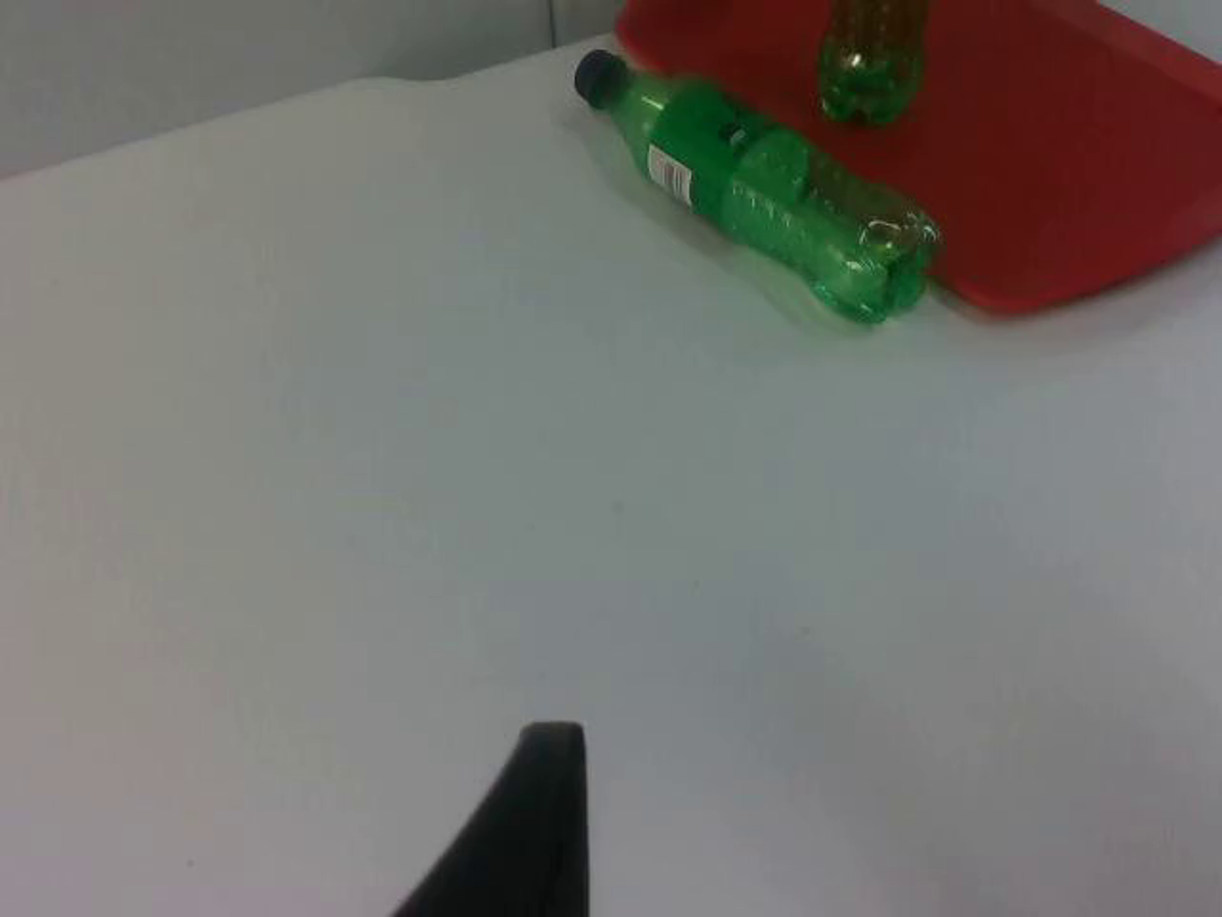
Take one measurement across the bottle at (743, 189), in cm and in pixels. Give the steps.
Physical size ≈ 5.6 cm
Opposite edges: (719, 226), (783, 129)
Apparent size = √((783 - 719)² + (226 - 129)²) = 116 px
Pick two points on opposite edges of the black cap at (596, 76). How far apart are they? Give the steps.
Physical size ≈ 3.0 cm
Opposite edges: (583, 97), (613, 53)
Apparent size = √((613 - 583)² + (97 - 53)²) = 53 px
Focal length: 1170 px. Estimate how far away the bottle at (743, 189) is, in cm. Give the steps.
Depth = focal length × physical size / apparent size = 1170 × 5.6 / 116 = 56.5 cm
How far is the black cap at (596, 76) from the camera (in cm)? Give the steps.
Depth = focal length × physical size / apparent size = 1170 × 3.0 / 53 = 66.2 cm
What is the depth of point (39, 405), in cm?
55.5
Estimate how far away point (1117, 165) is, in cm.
64.7
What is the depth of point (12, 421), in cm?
54.9
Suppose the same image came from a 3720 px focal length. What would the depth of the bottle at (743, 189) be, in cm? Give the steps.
Depth = focal length × physical size / apparent size = 3720 × 5.6 / 116 = 179.6 cm
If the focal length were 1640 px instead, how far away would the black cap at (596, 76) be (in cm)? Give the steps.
Depth = focal length × physical size / apparent size = 1640 × 3.0 / 53 = 92.8 cm
